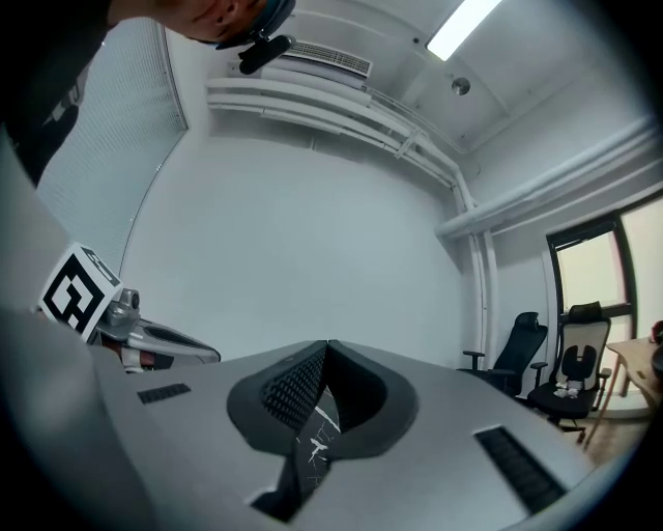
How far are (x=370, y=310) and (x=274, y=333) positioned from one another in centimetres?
75.2

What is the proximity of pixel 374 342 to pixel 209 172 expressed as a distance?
6.610 ft

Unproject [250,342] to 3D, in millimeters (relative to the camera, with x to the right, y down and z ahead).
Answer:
(-526, 523, 898)

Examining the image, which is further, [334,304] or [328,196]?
[328,196]

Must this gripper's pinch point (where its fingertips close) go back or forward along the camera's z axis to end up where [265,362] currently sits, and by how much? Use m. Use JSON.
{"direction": "back", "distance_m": 0.033}

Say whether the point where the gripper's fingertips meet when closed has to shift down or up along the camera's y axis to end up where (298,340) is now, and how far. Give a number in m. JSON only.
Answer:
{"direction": "down", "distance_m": 0.482}

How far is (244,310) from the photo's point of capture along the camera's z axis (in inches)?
36.90

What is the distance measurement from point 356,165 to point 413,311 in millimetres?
1644

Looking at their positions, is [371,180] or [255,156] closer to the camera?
[255,156]

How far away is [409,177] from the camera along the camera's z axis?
183.1cm

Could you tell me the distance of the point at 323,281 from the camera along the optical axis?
115.8 cm

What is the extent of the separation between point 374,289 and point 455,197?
171.4 cm

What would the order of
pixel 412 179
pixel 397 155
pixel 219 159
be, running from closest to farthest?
pixel 219 159
pixel 397 155
pixel 412 179

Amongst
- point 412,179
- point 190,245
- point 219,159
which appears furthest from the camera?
point 412,179

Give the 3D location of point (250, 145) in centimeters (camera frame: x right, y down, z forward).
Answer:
(-78.8, -115.9, 122.6)

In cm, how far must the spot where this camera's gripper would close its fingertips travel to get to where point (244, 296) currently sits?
103.5

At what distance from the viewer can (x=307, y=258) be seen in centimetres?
115.7

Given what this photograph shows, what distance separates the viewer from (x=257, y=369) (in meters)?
0.065

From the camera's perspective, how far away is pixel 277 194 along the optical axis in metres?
1.199

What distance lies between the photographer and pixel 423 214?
5.657 ft

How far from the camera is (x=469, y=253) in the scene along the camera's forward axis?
1609 millimetres

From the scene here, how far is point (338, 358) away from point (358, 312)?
1.163m

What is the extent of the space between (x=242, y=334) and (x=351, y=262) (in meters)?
0.956

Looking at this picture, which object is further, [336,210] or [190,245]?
[336,210]

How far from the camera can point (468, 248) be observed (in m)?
1.621

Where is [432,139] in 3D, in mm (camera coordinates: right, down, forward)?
(1308, -1585, 1473)

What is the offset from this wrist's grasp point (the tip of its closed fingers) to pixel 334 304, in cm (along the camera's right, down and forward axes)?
(3.6, 25.3, 103.4)
